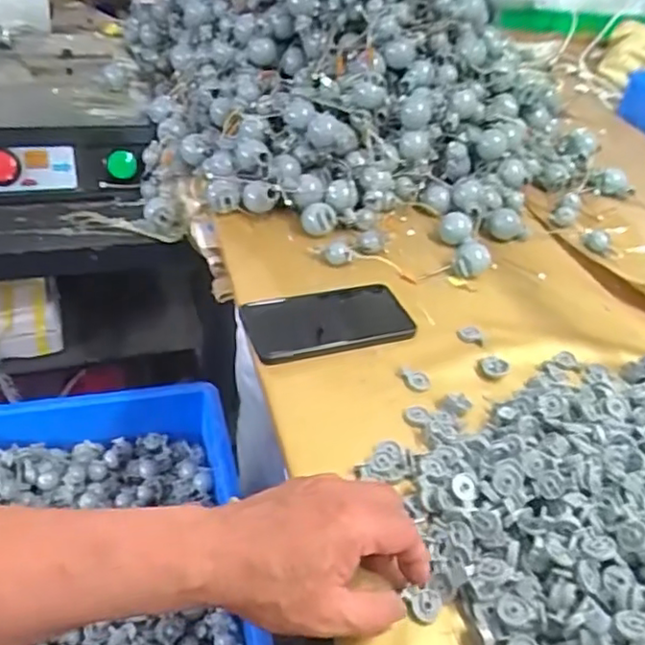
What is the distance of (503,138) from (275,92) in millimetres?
273

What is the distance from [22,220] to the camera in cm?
80.8

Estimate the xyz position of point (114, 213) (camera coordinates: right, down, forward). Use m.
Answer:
(-0.265, -0.139, 0.838)

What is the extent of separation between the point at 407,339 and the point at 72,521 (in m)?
0.344

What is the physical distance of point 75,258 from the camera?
0.779 metres

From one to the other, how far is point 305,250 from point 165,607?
0.423 m

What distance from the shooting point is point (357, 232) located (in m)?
0.729

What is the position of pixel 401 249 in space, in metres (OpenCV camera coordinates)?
(0.086, -0.080, 0.710)

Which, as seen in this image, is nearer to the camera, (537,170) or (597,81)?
(537,170)

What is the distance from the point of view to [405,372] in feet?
1.870

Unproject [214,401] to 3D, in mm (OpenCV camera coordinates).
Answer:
(-140, 103, 849)

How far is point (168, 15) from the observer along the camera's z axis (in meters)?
0.971

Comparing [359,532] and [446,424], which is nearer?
[359,532]

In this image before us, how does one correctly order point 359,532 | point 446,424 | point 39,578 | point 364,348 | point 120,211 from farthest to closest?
point 120,211
point 364,348
point 446,424
point 359,532
point 39,578

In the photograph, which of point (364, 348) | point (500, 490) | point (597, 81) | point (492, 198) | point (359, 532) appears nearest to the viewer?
point (359, 532)

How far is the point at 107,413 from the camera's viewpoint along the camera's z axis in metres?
0.800

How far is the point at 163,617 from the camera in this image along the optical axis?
647 millimetres

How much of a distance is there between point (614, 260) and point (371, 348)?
0.332 meters

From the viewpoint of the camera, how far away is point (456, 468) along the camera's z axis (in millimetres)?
481

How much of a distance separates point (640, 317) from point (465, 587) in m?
0.367

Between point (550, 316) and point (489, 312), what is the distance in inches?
2.33

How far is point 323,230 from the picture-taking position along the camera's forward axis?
2.382 feet

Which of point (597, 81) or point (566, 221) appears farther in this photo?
point (597, 81)
